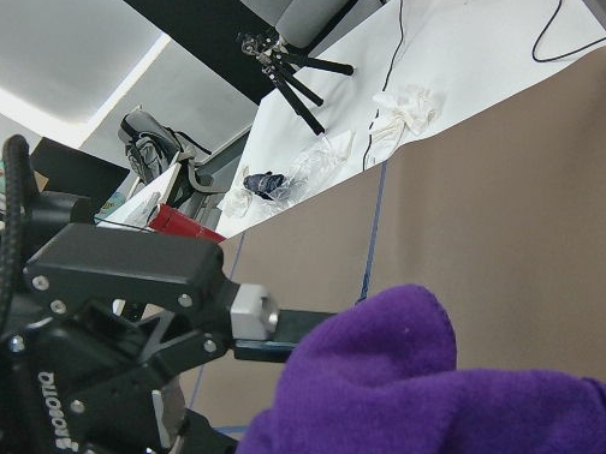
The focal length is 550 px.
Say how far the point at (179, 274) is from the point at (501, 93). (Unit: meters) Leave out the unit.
0.804
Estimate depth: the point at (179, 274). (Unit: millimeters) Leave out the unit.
214
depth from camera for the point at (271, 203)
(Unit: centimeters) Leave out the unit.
135.3
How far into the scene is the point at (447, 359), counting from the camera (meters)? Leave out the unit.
0.195
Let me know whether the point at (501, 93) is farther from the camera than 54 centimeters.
Yes.
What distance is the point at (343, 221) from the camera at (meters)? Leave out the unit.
0.875
